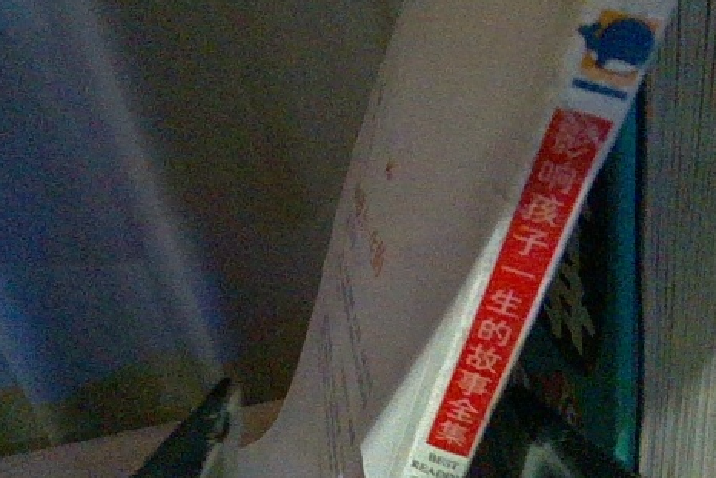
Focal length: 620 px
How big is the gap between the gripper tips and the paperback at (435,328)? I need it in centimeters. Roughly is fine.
Distance is 3 centimeters.
